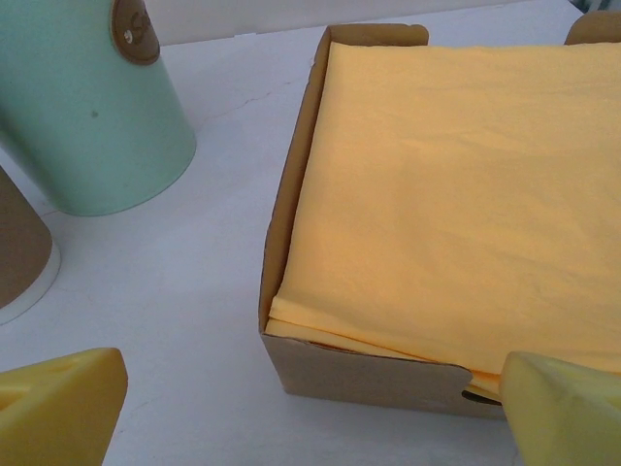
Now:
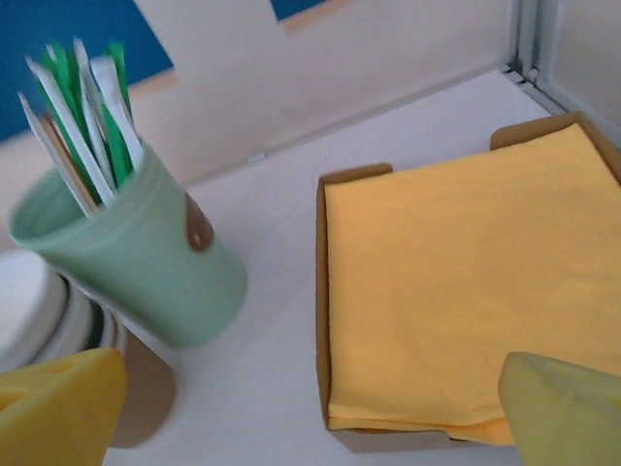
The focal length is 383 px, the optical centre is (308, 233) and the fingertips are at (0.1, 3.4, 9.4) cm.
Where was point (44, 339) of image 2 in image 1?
out of view
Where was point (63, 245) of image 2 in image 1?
out of view
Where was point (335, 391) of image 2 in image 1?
[287, 285]
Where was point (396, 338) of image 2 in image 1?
[396, 236]
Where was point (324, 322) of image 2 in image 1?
[292, 197]
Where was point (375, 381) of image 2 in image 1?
[355, 284]
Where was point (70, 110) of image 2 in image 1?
out of view
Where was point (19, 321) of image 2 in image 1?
out of view
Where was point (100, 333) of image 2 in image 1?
out of view
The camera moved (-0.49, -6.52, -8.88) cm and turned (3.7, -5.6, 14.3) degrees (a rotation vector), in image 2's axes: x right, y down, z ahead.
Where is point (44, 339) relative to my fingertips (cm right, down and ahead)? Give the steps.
Same point in image 1: out of view, so can't triangulate
Depth by eye ≈ 19.5 cm
Right of the camera ≈ -13.7 cm
Down from the camera ≈ 5.5 cm
From the fingertips = (right, down, depth) - fingertips = (-13.7, 5.5, 19.5) - (0.1, 3.4, 9.4) = (-13.8, 2.1, 10.1) cm
Between the fingers? no
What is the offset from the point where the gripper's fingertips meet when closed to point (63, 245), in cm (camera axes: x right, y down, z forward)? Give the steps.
Same point in image 1: out of view, so can't triangulate
Depth by eye ≈ 22.8 cm
Right of the camera ≈ -14.8 cm
Down from the camera ≈ 0.7 cm
From the fingertips = (right, down, depth) - fingertips = (-14.8, 0.7, 22.8) - (0.1, 3.4, 9.4) = (-14.9, -2.7, 13.4) cm
Between the fingers? no
